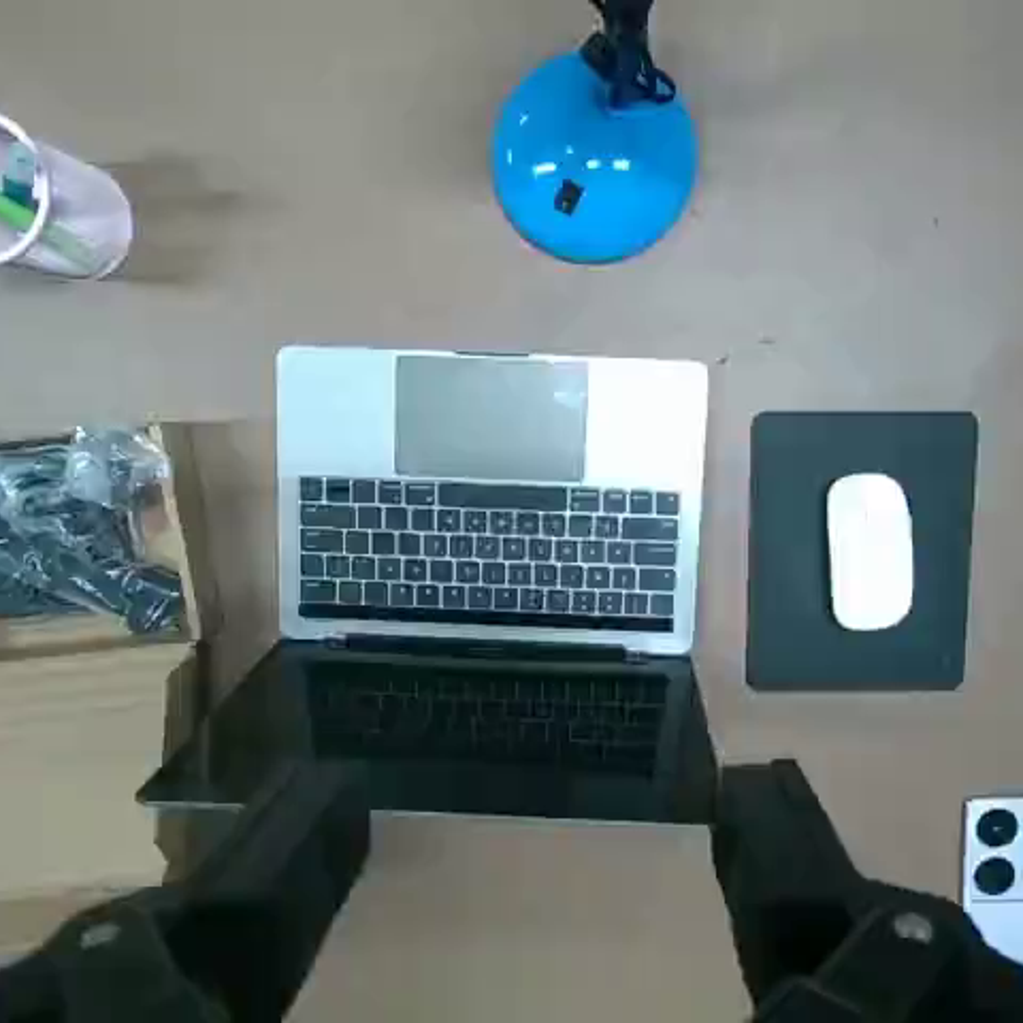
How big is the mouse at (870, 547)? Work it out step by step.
Real size ≈ 11.2 cm
Edges: (867, 473), (874, 629)
Size in the image = √((874 − 867)² + (629 − 473)²) = 156 px
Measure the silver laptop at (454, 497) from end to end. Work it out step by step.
Real size ≈ 30.2 cm
Edges: (281, 490), (700, 508)
Size in the image = √((700 − 281)² + (508 − 490)²) = 419 px
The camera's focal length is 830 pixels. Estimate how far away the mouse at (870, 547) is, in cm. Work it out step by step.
Depth = focal length × real size / size in the image = 830 × 11.2 / 156 = 59.6 cm
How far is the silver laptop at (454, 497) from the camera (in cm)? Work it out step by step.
Depth = focal length × real size / size in the image = 830 × 30.2 / 419 = 59.8 cm
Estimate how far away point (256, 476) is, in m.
0.598
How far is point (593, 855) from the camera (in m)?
0.635
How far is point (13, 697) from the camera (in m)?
0.576
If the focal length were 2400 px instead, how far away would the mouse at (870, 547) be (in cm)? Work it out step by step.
Depth = focal length × real size / size in the image = 2400 × 11.2 / 156 = 172.3 cm
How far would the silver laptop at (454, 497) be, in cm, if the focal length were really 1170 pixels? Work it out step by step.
Depth = focal length × real size / size in the image = 1170 × 30.2 / 419 = 84.3 cm
